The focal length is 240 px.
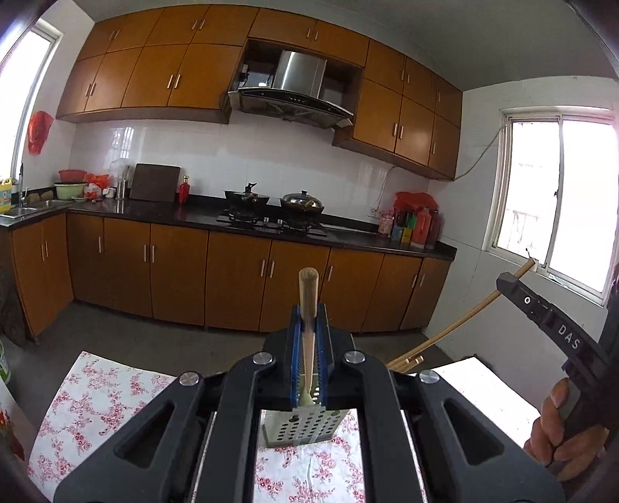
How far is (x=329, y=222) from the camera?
80.10 inches

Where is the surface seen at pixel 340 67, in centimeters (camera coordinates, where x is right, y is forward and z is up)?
(24.7, 143.2, 142.6)

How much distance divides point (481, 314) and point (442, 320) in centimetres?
42.7

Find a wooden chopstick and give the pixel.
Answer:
(308,283)

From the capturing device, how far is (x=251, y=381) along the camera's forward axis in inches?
2.57

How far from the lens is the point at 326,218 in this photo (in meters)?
2.018

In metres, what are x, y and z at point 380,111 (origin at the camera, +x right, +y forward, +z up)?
(0.537, 1.509, 1.050)

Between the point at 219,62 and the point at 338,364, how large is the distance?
5.850 feet

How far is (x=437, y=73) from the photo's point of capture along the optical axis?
1.509 m

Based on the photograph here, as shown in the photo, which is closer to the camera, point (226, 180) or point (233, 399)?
point (233, 399)

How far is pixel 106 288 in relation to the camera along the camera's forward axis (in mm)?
1178

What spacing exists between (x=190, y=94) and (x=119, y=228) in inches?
37.67

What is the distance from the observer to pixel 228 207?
1.737 meters

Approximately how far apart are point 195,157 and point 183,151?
11.5 centimetres

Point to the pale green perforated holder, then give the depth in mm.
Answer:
(306, 426), 303 mm

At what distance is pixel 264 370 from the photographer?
72 mm

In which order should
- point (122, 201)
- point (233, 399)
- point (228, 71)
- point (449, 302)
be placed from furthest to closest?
point (449, 302), point (122, 201), point (228, 71), point (233, 399)

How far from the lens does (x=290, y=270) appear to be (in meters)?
1.473

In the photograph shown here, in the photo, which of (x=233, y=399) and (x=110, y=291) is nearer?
(x=233, y=399)
